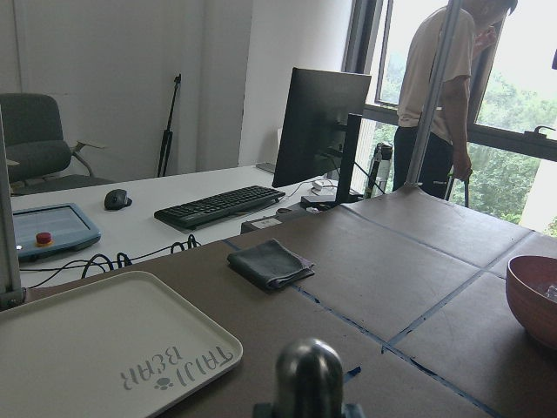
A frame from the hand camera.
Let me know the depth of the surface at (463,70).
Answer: ~168.8 centimeters
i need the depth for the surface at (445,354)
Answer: ~58.5 centimeters
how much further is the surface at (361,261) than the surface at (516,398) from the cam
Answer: ~31.1 centimeters
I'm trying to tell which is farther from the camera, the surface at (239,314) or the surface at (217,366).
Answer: the surface at (239,314)
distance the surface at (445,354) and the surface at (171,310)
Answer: ~40.6 centimeters
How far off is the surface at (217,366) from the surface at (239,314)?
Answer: ~11.5 centimeters
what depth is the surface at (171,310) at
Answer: ~60.1 centimeters
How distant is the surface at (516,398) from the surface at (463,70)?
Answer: ~150.7 centimeters
